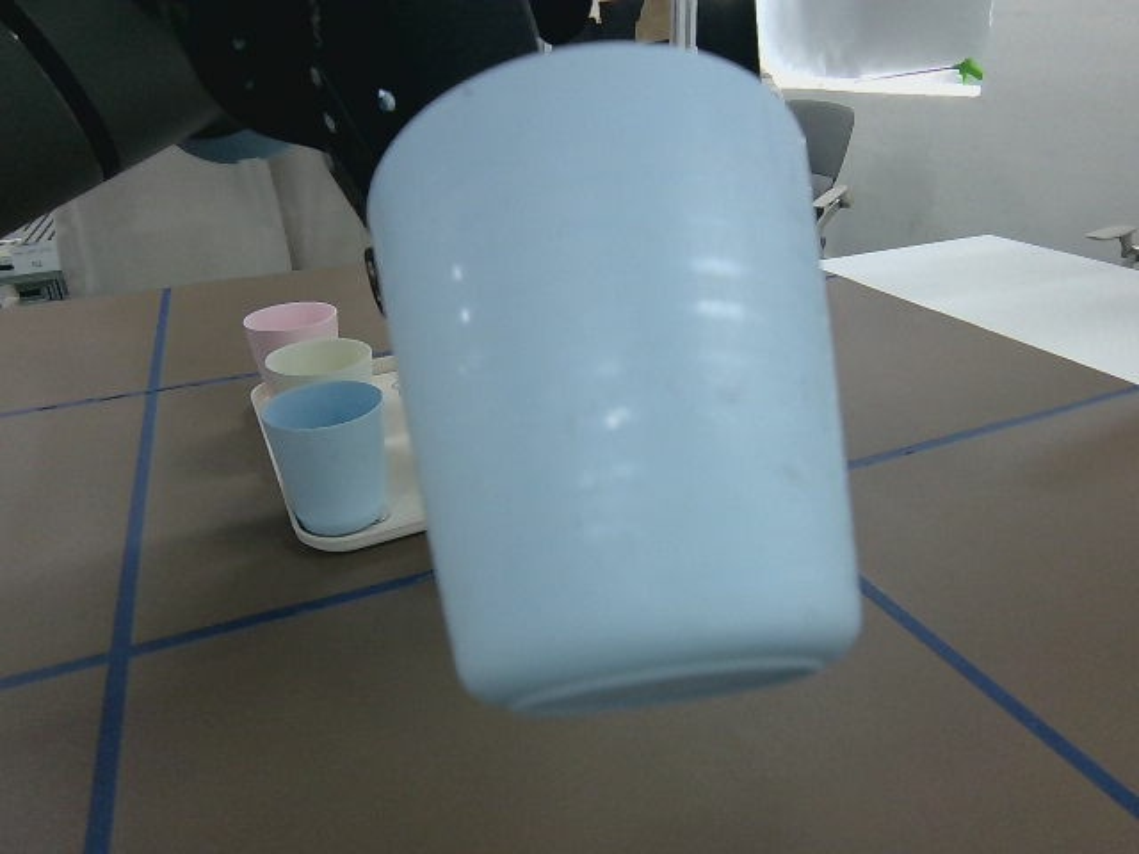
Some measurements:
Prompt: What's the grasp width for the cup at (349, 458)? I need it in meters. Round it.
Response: Around 0.07 meters across.

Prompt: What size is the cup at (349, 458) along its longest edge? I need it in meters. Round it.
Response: Maybe 0.10 meters.

